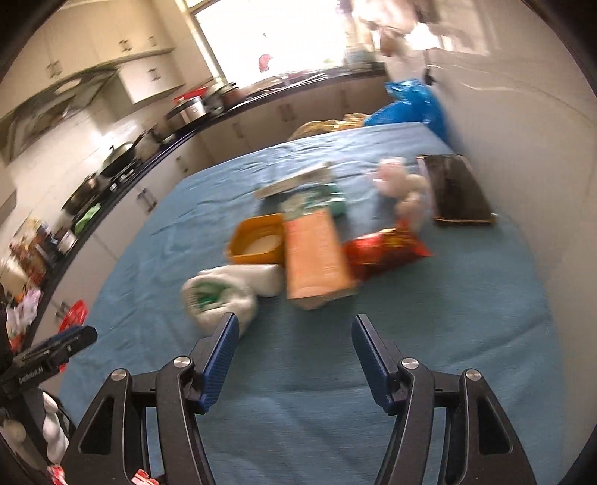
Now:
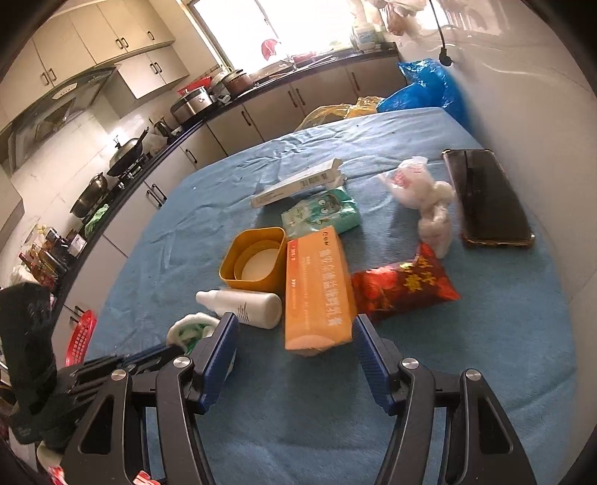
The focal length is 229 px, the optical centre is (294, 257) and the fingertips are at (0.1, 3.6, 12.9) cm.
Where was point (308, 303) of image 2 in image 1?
[307, 263]
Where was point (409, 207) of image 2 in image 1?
[388, 196]
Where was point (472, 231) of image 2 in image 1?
[442, 213]
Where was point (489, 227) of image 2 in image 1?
[458, 211]
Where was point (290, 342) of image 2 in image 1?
[293, 293]
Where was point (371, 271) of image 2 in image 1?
[359, 238]
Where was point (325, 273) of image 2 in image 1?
[321, 242]
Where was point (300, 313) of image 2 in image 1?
[300, 271]
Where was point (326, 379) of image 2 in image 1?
[326, 329]
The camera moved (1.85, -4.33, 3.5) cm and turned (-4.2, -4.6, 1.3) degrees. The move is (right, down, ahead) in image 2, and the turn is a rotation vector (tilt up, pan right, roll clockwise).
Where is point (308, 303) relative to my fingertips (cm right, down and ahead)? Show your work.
In image 1: (307, 263)
Lens distortion: small
Corrected for the turn = (307, 263) rotated by (4.2, 4.6, -1.3) degrees = (326, 246)
Parallax in y = 246 - 303 = -57 px
Pixels from centre = 246 - 257 = -11 px
Depth = (focal length * move down - pixels from centre * move ahead) / parallax = (229 * (-4.33) - (-11) * 3.5) / (-57) = (-991.57 - (-38.5)) / (-57) = -953.07 / (-57) = 16.7 cm
Right of the camera = (x - centre x) * depth / focal length = (308 - 294) * 16.7 / 229 = 1.0 cm
Down from the camera = (y - centre y) * depth / focal length = (303 - 257) * 16.7 / 229 = 3.4 cm
From the fingertips = (right, down, depth) - fingertips = (1.0, 3.4, 16.7) - (0.1, 3.6, 12.9) = (0.9, -0.2, 3.8) cm
Would closing now pinch that exact spot? no
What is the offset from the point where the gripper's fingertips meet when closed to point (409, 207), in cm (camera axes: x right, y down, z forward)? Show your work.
In image 1: (388, 196)
Lens distortion: significant, but it mostly cancels in the depth
Corrected for the turn = (388, 196) rotated by (4.2, 4.6, -1.3) degrees = (411, 172)
Parallax in y = 172 - 207 = -35 px
Pixels from centre = 172 - 257 = -85 px
Depth = (focal length * move down - pixels from centre * move ahead) / parallax = (229 * (-4.33) - (-85) * 3.5) / (-35) = (-991.57 - (-297.5)) / (-35) = -694.07 / (-35) = 19.8 cm
Right of the camera ≈ 11.1 cm
Down from the camera ≈ -4.8 cm
From the fingertips = (right, down, depth) - fingertips = (11.1, -4.8, 19.8) - (0.1, 3.6, 12.9) = (11.0, -8.4, 6.9) cm
Would closing now pinch that exact spot? no
